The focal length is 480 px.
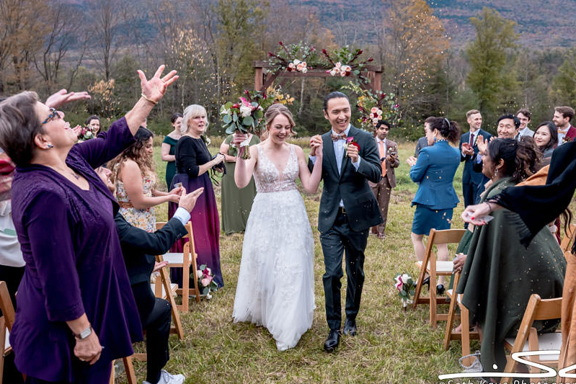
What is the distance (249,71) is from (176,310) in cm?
2980

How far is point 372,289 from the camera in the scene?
6.05 m

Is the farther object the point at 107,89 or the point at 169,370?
the point at 107,89

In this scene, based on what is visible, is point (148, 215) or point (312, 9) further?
point (312, 9)

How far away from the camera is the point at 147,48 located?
3603cm

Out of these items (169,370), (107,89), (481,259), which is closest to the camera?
(481,259)

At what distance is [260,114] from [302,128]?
27874mm

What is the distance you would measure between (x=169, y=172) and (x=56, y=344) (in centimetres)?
514

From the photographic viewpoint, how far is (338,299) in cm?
462

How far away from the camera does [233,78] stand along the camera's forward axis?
110ft

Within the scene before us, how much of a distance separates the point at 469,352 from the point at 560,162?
7.09ft

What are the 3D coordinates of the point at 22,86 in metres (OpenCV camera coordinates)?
(-14.11, -5.68, 26.08)

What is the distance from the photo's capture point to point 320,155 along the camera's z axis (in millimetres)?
4441

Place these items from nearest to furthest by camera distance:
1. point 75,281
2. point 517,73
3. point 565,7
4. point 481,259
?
point 75,281 < point 481,259 < point 517,73 < point 565,7

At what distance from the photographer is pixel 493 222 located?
3.48 meters

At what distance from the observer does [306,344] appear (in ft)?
15.2

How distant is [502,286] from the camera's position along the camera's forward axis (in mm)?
3475

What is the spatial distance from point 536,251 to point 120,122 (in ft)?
9.80

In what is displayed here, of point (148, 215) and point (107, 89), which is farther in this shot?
point (107, 89)

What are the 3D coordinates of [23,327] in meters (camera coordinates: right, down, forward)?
(-1.23, 0.63, 2.33)

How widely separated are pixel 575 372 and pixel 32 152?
119 inches

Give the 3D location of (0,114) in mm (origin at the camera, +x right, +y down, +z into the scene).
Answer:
(-1294, -354, 2217)

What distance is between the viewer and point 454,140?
261 inches
